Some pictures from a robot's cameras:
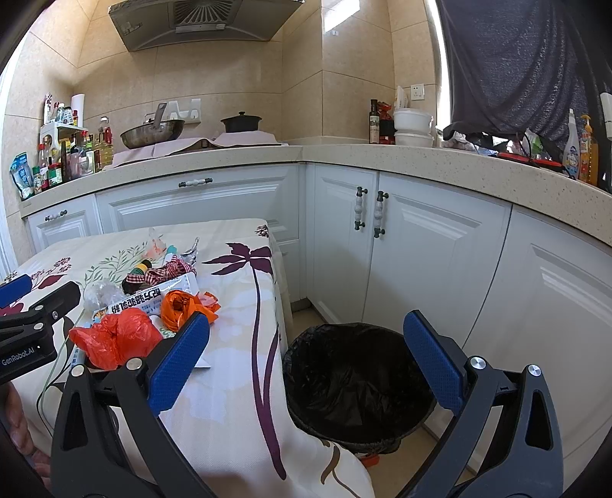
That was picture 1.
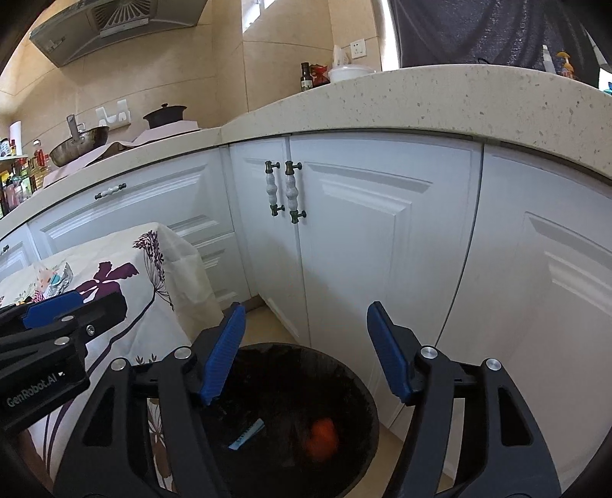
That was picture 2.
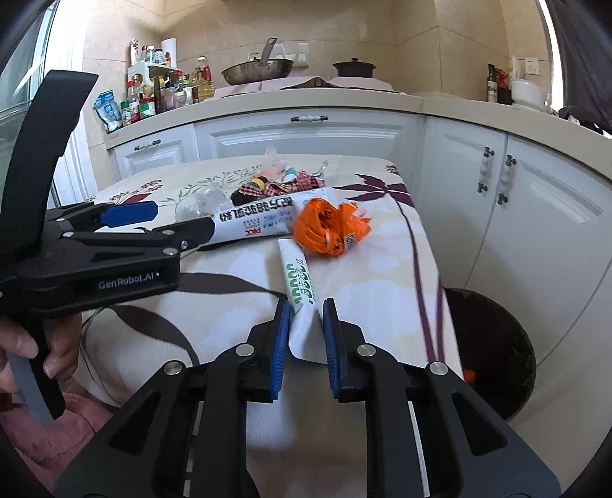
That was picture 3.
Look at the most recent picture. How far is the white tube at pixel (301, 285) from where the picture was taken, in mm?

132 mm.

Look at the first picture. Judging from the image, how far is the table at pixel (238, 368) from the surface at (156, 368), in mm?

114 mm.

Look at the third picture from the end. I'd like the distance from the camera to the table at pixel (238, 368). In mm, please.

166 mm.

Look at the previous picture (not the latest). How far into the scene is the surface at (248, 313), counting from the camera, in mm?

987 mm.

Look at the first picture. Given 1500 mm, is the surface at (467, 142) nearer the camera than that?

Yes.

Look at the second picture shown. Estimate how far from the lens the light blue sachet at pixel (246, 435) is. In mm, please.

304 mm.

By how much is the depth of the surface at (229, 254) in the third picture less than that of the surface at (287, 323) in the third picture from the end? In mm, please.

522 mm.

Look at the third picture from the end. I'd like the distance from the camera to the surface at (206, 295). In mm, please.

213 mm.

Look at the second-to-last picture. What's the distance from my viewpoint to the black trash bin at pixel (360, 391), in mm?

257 mm.

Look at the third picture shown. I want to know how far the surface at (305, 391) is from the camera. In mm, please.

92 mm.

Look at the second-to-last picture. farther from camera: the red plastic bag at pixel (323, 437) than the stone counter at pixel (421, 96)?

Yes.

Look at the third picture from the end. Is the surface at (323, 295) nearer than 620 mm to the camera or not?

No.

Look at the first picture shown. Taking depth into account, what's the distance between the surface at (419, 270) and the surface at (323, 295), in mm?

526 mm.

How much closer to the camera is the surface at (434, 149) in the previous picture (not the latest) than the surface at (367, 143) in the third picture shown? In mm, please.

535 mm.

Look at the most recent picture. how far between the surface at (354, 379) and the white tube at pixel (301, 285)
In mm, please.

71 mm.

